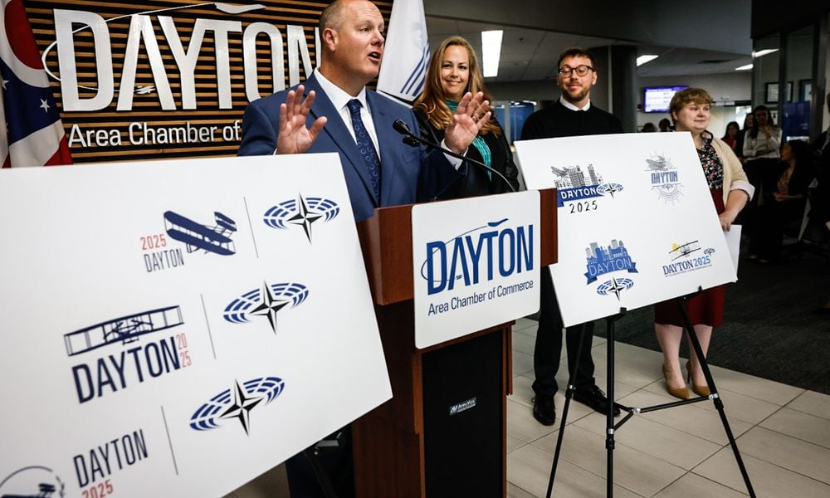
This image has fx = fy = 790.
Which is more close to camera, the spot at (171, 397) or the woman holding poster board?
The spot at (171, 397)
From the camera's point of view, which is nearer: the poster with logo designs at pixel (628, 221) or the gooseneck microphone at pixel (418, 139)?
The gooseneck microphone
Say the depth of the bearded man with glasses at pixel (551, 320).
Approx. 366 cm
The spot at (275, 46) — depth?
Approx. 470 cm
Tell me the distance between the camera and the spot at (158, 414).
Approx. 159 cm
